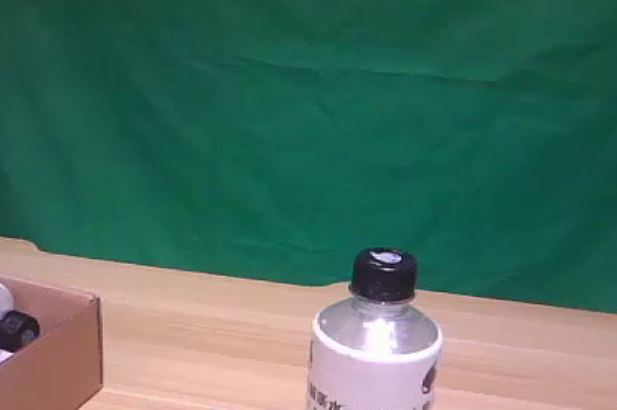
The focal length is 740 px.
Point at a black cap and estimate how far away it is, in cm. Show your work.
Position in the image: (383, 278)
Opposite edges: (353, 272), (416, 277)
Span in pixels = sqrt((416 - 353)^2 + (277 - 272)^2) = 63 px
Physical span ≈ 2.9 cm
Depth = focal length * physical span / span in pixels = 740 * 2.9 / 63 = 34.1 cm
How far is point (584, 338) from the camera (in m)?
0.692
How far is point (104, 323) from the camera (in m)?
0.685
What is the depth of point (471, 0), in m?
0.690
